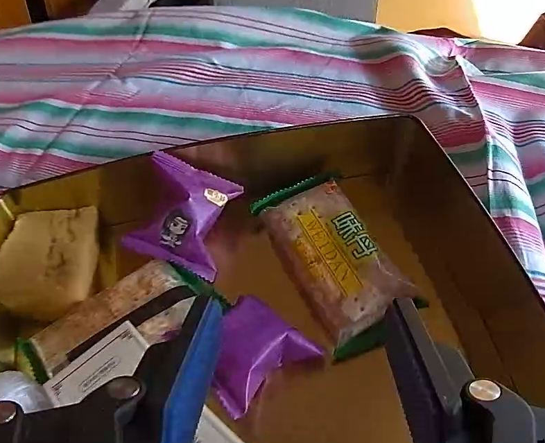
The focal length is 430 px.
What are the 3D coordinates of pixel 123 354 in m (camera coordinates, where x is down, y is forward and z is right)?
(0.056, 0.164, -0.062)

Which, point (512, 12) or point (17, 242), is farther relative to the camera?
point (512, 12)

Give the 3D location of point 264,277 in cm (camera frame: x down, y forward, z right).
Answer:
(3.2, 24.4, -0.5)

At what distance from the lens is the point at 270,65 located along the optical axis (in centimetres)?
37.8

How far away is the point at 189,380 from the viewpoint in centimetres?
8.5

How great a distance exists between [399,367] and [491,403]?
2.7cm

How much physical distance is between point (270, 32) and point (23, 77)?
281mm

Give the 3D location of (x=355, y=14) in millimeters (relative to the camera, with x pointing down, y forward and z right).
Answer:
(-440, 819, 173)

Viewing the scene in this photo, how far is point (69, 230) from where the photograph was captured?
23.6cm

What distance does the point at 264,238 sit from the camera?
0.260m

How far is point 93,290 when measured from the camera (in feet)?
0.780

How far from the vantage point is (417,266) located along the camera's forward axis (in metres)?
0.243

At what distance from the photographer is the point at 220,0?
0.867 metres

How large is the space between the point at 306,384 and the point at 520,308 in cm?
11.3

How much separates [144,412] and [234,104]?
0.303 meters

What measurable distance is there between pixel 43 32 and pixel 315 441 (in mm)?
524

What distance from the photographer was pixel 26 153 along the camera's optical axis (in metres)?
0.322

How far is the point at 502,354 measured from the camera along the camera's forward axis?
0.199 metres

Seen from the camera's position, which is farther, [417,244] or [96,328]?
[417,244]

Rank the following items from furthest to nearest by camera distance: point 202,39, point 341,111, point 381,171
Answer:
point 202,39 > point 341,111 > point 381,171

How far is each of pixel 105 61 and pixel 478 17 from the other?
76.9 centimetres

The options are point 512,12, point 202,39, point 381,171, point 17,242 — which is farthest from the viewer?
point 512,12

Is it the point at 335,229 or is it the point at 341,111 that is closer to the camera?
the point at 335,229
